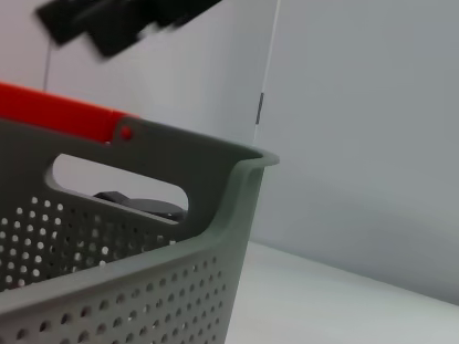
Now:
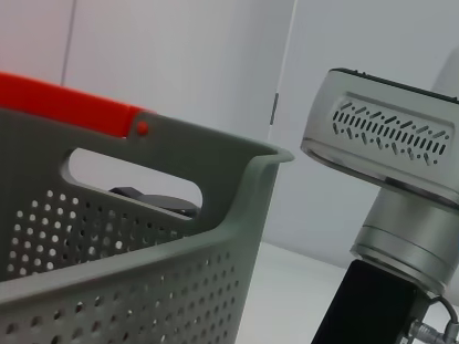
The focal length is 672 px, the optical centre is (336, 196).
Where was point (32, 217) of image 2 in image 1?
[17, 224]
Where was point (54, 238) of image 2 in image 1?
[40, 245]
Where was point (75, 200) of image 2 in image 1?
[60, 206]
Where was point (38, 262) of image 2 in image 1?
[24, 269]
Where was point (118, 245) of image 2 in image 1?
[105, 250]
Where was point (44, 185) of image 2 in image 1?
[29, 191]
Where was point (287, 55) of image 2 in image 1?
[271, 55]
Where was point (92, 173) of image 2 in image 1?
[76, 177]
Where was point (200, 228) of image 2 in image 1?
[187, 233]
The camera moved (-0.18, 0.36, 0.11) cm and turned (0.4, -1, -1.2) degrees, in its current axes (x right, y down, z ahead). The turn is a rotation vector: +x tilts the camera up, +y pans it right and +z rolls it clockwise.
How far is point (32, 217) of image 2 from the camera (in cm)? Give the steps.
In image 1: (17, 224)
Lens distortion: small
With the camera's turn undone = (17, 224) rotated by (-0.4, 1, 1.2) degrees = (31, 222)
Shift in y = 222 - 217 = 5 px, too small to triangulate
Depth by eye: about 47.9 cm
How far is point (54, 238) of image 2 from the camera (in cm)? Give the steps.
In image 1: (40, 245)
Lens distortion: small
With the camera's turn undone = (40, 245) rotated by (-0.4, 1, 1.2) degrees = (53, 243)
Shift in y = 243 - 238 = 5 px, too small to triangulate
Depth by eye: about 47.7 cm
